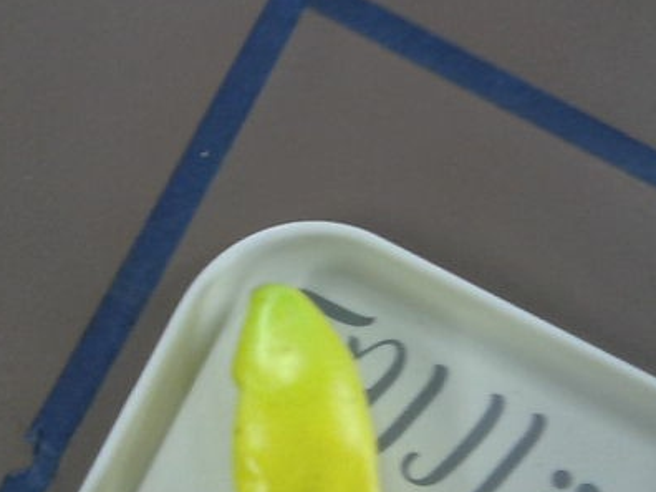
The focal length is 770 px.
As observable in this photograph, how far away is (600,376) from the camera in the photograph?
0.197m

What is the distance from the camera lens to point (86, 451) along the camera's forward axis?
188mm

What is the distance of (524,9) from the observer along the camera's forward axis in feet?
0.704

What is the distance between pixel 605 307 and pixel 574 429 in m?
0.034

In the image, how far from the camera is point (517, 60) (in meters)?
0.213

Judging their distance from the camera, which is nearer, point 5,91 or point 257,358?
point 257,358

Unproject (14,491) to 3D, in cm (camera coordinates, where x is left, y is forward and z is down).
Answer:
(7.6, 18.6, 5.9)

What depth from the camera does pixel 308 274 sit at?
0.634ft

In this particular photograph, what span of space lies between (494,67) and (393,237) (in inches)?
2.19

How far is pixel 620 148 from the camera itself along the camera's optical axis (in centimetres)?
21.2

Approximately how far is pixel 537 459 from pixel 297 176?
9.6 cm

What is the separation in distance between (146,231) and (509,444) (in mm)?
107

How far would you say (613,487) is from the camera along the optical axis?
19.7 centimetres

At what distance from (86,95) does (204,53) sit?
0.106ft

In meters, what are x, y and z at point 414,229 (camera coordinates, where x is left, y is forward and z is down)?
(-0.023, 0.204, -0.004)

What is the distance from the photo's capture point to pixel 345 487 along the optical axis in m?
0.165

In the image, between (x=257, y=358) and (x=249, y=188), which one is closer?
(x=257, y=358)

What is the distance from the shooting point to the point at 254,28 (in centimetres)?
20.6

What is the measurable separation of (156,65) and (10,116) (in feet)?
0.129

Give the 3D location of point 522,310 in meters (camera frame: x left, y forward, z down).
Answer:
(-0.052, 0.204, 0.017)

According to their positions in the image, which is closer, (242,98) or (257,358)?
(257,358)
